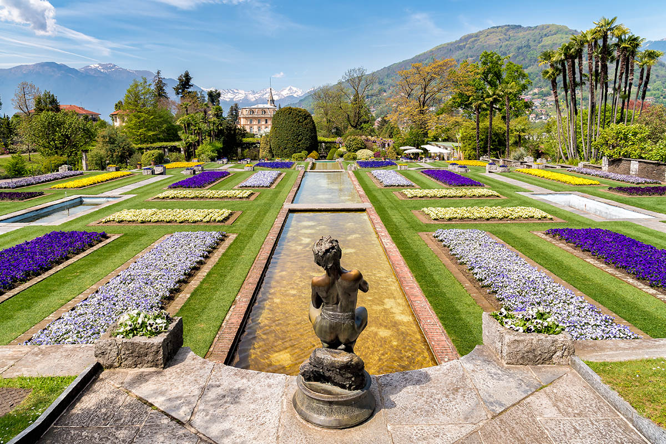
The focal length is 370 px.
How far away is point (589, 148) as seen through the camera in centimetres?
3597

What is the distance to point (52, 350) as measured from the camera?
21.2 ft

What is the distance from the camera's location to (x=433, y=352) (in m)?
7.18

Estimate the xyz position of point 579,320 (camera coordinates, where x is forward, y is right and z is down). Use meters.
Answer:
(7.64, 5.07, 2.03)

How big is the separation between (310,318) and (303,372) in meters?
0.70

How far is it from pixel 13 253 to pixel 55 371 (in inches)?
341

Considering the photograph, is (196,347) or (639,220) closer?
(196,347)

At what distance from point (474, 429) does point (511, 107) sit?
213 ft

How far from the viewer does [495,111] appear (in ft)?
211

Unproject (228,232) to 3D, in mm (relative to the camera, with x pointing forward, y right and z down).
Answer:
(15453, -4362, 428)

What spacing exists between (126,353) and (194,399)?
4.71ft

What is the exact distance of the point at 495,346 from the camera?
6129mm

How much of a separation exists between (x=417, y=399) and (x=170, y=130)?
3014 inches

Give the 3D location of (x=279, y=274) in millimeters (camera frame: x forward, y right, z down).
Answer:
(11391, -1646, 1612)

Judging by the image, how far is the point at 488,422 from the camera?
188 inches

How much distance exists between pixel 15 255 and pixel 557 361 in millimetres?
14906

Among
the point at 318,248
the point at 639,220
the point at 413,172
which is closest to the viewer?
the point at 318,248

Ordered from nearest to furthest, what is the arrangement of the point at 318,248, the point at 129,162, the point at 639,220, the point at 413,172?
the point at 318,248 < the point at 639,220 < the point at 413,172 < the point at 129,162

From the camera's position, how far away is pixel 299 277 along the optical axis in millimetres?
11117

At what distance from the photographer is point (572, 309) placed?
26.7ft

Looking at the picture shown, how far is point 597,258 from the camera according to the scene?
1191 cm

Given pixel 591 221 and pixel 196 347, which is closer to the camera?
pixel 196 347

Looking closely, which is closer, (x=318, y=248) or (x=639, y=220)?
(x=318, y=248)
